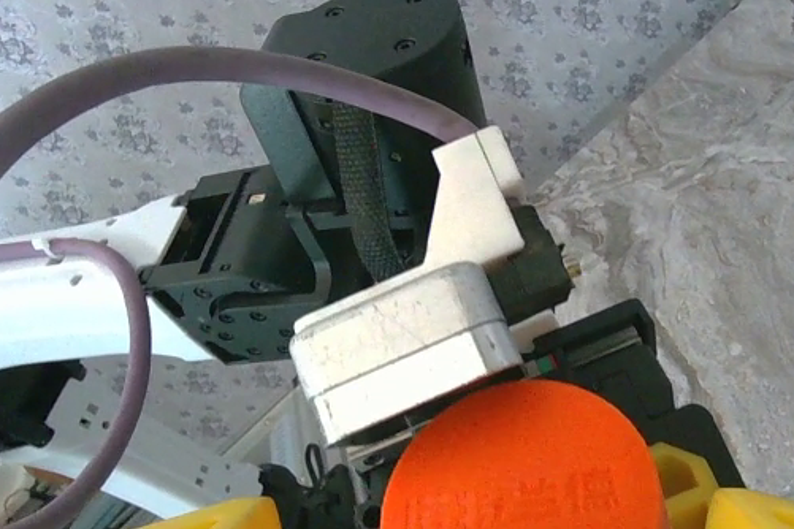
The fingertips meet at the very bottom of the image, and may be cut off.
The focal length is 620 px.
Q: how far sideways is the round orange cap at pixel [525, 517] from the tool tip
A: 0.005 metres to the right.
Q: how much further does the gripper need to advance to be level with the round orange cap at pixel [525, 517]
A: Approx. 0.006 metres.
